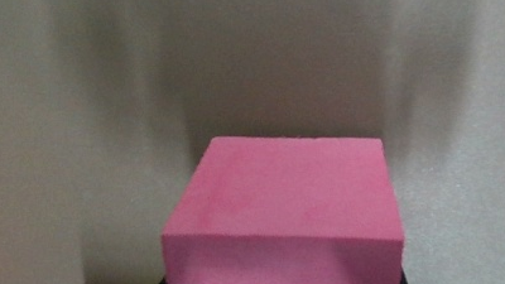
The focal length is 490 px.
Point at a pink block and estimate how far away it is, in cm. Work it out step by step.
Position in the image: (283, 235)
Edge pixels: (167, 273), (399, 273)
Apparent size = 399 - 167 = 232 px
Actual size: about 5.6 cm
Depth = focal length * actual size / apparent size = 490 * 5.6 / 232 = 11.8 cm
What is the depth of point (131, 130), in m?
0.183
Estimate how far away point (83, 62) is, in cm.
17.7
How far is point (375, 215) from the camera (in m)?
0.122
